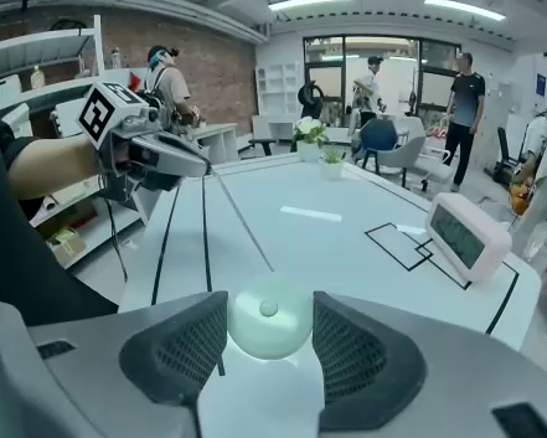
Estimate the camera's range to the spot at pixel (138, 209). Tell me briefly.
Measured from the camera, the spot at pixel (138, 209) is 62.3 inches away.
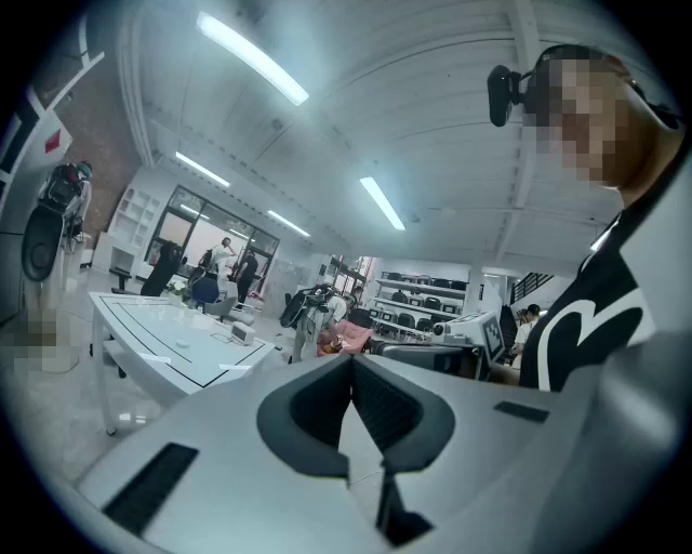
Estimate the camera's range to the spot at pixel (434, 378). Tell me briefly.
Measured from the camera, the spot at pixel (434, 378) is 2.7 inches away.
